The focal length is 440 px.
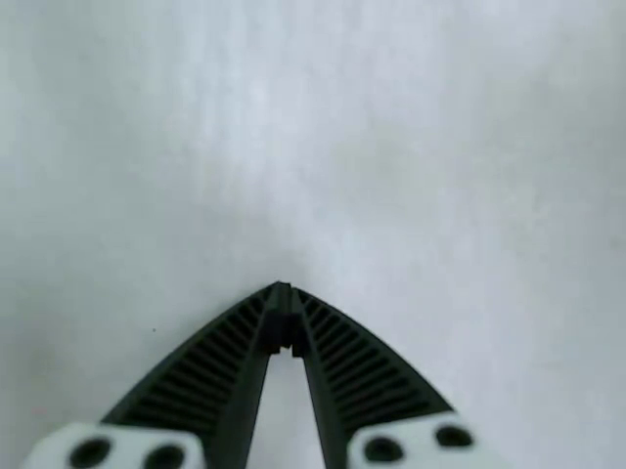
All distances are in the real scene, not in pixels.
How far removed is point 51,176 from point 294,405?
10.0 cm

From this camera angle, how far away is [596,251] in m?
0.119

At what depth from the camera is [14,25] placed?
0.422 ft

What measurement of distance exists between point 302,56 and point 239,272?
0.063m

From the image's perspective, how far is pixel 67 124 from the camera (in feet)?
0.427

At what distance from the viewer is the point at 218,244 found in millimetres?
130

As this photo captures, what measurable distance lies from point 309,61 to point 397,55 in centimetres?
2.4

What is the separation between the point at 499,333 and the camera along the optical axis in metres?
0.124

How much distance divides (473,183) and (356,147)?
3.3 cm

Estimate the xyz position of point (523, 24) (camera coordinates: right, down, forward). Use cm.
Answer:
(5.5, -5.4, 11.5)

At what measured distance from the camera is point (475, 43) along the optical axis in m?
0.116

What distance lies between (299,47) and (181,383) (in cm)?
9.0

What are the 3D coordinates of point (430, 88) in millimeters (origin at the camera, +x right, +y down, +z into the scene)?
(31, -39, 119)

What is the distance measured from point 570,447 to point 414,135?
0.099 m

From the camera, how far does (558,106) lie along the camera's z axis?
116 mm

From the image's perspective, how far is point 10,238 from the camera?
136 millimetres

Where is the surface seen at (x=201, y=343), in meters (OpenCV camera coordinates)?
(-0.026, 0.026, 0.103)

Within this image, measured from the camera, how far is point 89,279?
0.444 feet
